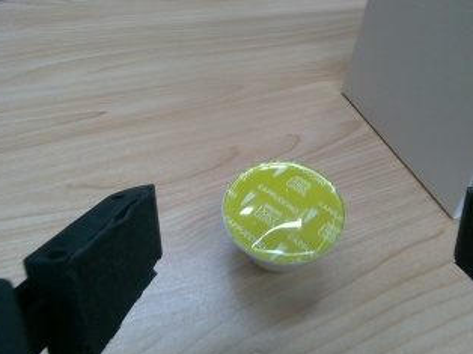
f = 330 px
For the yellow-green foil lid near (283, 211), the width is 5 cm.
